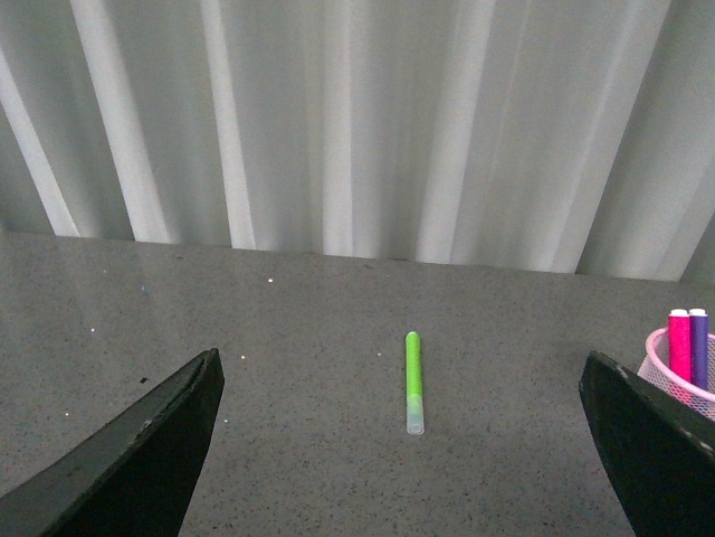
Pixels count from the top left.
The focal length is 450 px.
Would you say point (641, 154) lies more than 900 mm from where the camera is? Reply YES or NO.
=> NO
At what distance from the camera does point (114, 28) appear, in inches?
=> around 20.6 in
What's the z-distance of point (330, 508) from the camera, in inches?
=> around 13.5 in
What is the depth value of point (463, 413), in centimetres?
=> around 43.1 cm
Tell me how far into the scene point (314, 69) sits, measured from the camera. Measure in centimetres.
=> around 55.8 cm
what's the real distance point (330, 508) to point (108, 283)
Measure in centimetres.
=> around 44.3 cm
